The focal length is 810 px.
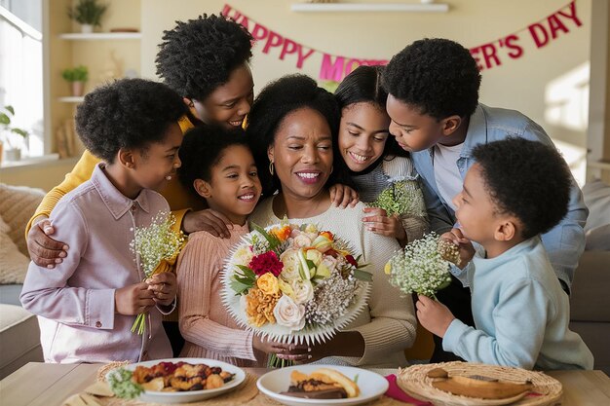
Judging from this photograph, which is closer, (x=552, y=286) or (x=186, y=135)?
(x=552, y=286)

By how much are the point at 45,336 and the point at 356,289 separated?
3.04ft

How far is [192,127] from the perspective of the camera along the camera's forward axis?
2.81 metres

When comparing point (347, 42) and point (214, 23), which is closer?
point (214, 23)

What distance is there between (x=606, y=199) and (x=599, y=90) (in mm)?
3568

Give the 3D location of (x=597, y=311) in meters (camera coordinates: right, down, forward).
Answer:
(1.43, 0.53, 3.94)

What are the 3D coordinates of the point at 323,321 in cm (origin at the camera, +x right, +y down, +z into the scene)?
(4, 29, 200)

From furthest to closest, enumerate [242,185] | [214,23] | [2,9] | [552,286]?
[2,9] > [214,23] > [242,185] > [552,286]

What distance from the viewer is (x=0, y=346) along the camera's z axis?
11.7ft

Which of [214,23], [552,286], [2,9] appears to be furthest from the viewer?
[2,9]

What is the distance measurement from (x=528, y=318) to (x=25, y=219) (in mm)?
3482

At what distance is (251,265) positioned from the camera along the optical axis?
80.5 inches

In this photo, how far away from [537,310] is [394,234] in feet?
2.19

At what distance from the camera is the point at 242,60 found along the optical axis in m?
2.98

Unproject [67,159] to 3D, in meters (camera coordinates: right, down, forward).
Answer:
(-2.36, -0.44, 8.05)

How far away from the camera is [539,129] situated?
106 inches

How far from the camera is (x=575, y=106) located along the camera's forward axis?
7648 mm

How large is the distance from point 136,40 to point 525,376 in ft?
24.0

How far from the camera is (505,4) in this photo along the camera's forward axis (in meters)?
7.59

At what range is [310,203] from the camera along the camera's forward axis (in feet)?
8.77

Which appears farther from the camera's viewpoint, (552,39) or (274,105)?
(552,39)

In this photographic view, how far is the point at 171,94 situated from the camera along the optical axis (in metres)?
2.42

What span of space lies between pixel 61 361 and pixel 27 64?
6.16 meters
